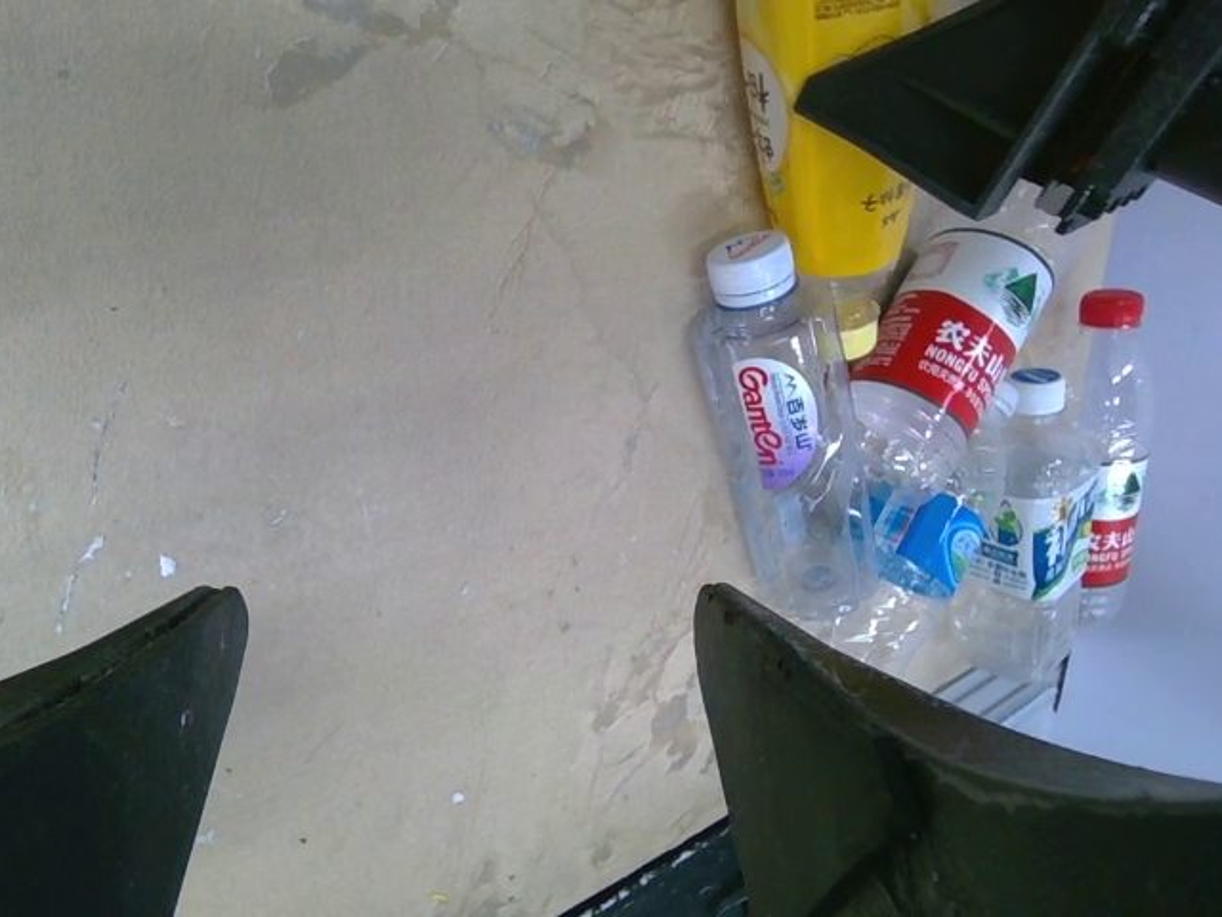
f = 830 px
I need the width of the white cap at (751, 258). Measure in cm. Format: JSON

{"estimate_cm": 3.1}

Camera-to-yellow-labelled bottle at (837, 195) range in cm? Format: JSON

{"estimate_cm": 30.9}

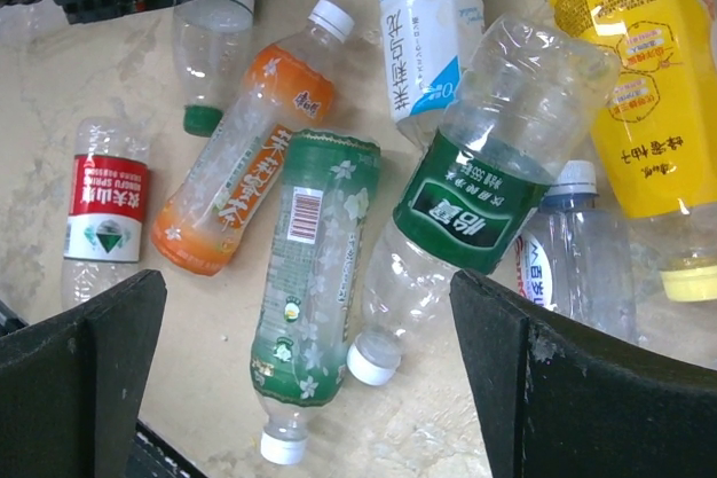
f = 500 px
I need the width of the green flowered bottle at (297, 366). Measure in cm. Format: JSON

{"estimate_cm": 5.5}

Camera-to-orange bottle at (283, 104) range in cm? Format: JSON

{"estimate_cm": 33.5}

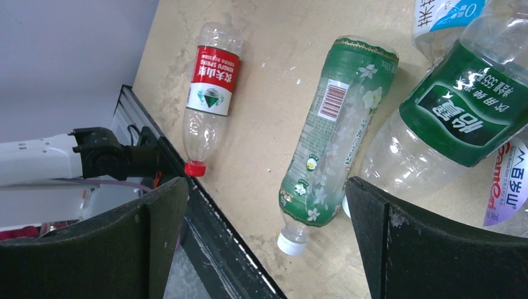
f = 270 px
I need the width of the green floral bottle at (360, 66). Measure in cm. Format: JSON

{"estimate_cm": 5.4}

Camera-to-red-labelled bottle at (216, 63) range in cm? Format: JSON

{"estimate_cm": 37.5}

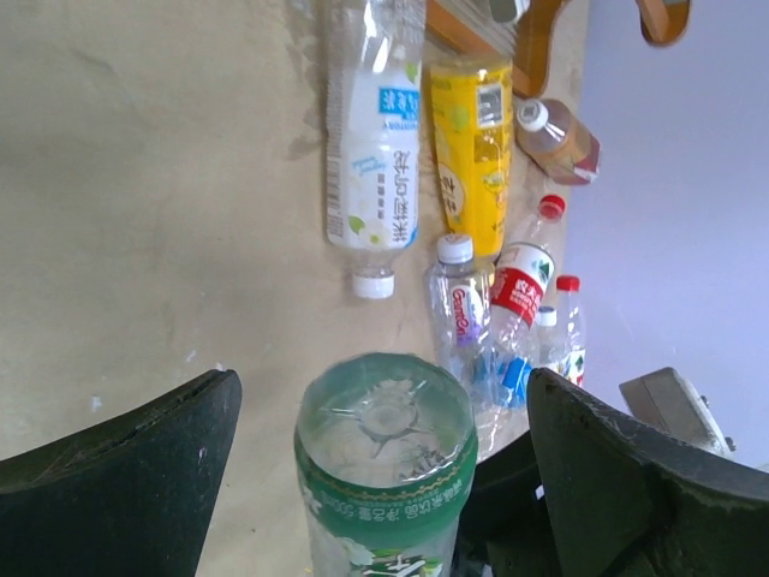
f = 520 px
I need the width of the yellow bottle. Measure in cm. Format: JSON

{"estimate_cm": 6.4}

Camera-to-yellow bottle range in cm? Format: JSON

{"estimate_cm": 40.5}

